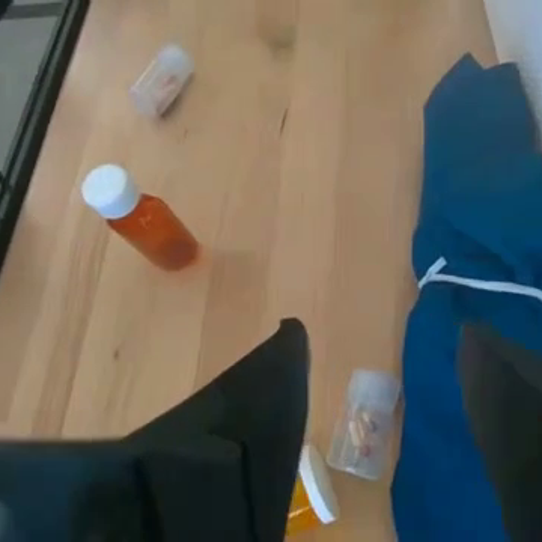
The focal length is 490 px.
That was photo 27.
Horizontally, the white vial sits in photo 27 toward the left.
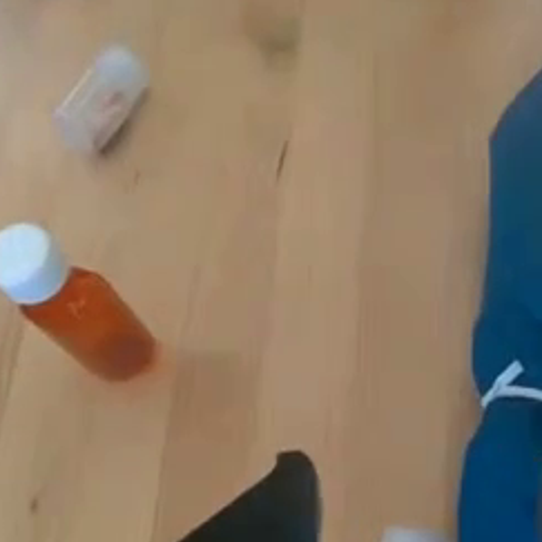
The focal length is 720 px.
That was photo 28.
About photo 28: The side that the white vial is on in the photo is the left.
